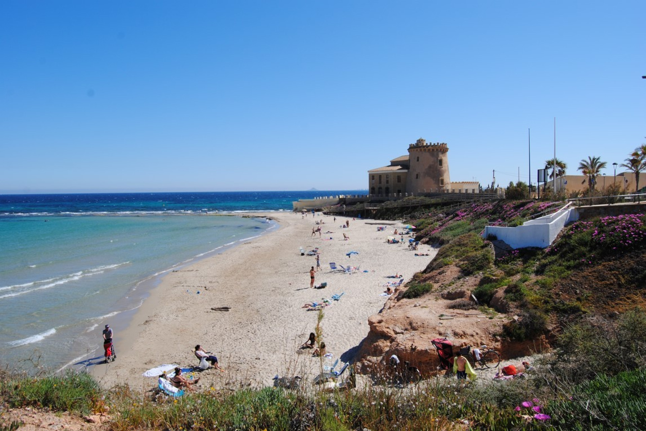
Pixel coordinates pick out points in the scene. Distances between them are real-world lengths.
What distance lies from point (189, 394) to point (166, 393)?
2.46 meters

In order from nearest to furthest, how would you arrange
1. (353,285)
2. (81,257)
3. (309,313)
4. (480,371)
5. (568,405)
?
(568,405)
(480,371)
(309,313)
(353,285)
(81,257)

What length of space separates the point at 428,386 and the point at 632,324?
389 centimetres

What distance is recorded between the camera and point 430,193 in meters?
50.0

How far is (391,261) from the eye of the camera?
24.7m

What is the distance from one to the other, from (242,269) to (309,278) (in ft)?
17.9

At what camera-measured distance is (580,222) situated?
44.7 feet

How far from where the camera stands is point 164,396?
8.08m

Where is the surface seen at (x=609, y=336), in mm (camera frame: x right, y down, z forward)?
(4554, 1928, 6957)

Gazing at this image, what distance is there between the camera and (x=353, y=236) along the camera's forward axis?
127 feet

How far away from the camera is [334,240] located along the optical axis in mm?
37344

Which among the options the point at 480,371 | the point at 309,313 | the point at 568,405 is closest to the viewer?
the point at 568,405

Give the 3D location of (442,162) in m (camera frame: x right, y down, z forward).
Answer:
(14.32, -6.36, 52.56)

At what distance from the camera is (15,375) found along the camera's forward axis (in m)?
7.18

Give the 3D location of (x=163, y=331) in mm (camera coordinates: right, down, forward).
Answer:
(-5383, 3908, 14758)

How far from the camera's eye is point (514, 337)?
30.5 feet

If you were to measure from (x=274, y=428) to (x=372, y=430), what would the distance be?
3.49 feet

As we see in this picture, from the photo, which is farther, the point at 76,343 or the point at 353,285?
the point at 353,285

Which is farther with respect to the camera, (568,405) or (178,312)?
(178,312)

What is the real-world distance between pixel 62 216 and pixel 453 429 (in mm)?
83654

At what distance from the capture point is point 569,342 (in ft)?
24.6

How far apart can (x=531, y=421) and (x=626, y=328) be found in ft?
11.1

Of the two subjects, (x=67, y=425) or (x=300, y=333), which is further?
(x=300, y=333)
